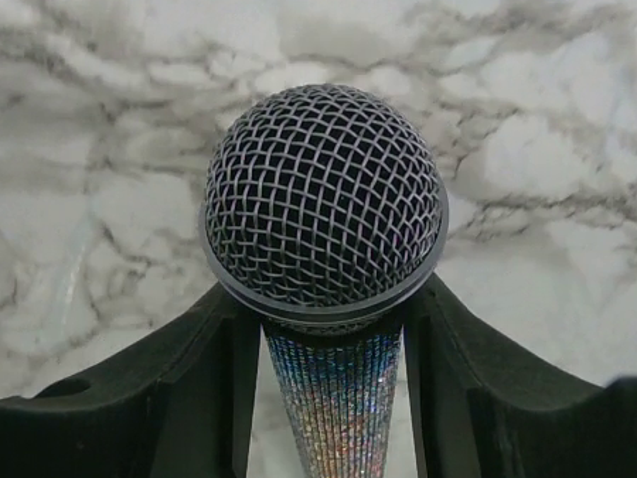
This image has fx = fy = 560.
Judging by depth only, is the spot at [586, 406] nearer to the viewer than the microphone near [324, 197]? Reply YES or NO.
YES.
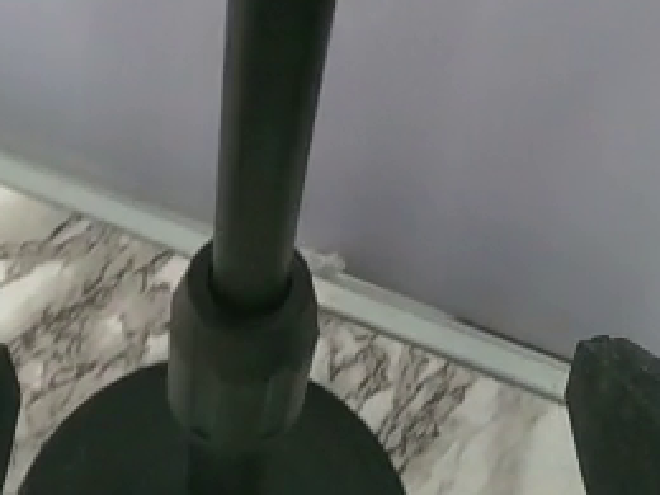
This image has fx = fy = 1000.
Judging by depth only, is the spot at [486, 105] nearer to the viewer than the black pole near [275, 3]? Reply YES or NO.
NO.
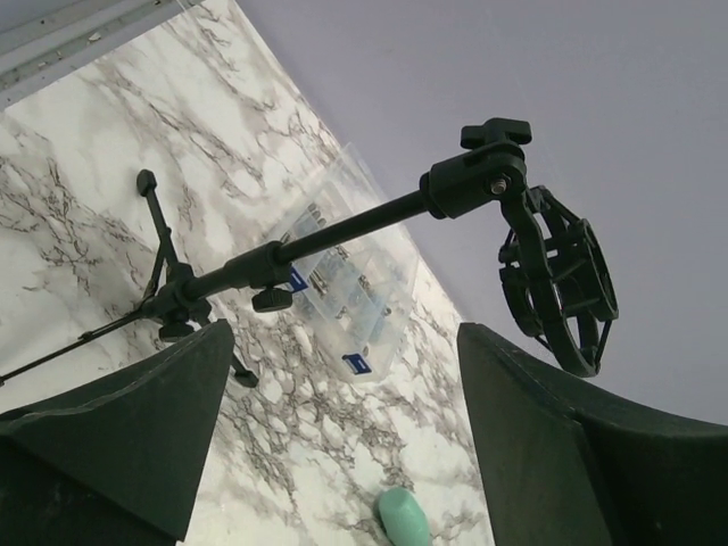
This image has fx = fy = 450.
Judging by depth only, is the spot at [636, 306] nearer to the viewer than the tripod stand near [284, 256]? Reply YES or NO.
NO.
